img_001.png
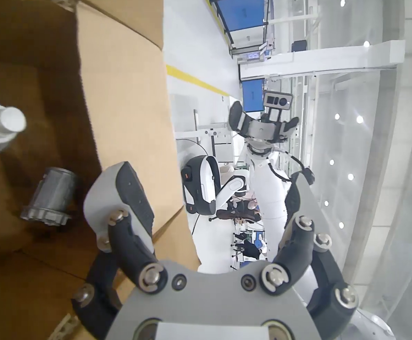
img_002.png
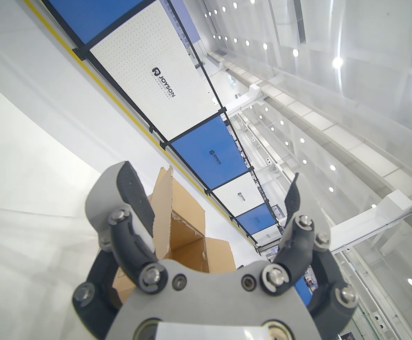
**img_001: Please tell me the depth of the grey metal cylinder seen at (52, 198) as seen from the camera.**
0.6 ft

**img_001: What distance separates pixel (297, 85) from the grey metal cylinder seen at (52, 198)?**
26.1 ft

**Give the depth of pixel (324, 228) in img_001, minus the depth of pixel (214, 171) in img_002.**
-10.3 ft

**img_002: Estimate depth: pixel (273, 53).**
24.9 ft

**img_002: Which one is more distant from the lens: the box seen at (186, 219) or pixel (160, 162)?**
Pixel (160, 162)

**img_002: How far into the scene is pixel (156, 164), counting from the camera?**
7.4 ft

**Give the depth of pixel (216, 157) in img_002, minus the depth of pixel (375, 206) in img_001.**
-7.6 ft

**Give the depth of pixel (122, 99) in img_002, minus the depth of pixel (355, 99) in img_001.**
-10.7 ft

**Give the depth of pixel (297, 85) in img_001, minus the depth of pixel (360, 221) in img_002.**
2.8 ft

